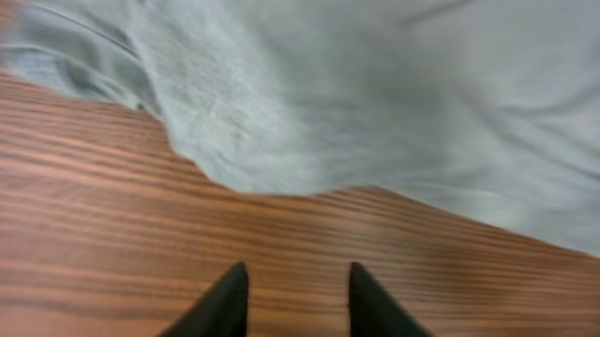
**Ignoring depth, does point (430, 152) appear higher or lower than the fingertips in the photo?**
higher

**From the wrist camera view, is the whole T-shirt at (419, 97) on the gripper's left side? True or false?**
false

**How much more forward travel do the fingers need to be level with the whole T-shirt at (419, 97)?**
approximately 0.099 metres

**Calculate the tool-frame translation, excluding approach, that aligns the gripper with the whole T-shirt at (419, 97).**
0.067 metres right, 0.034 metres up

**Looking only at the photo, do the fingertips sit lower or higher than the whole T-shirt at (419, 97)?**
lower

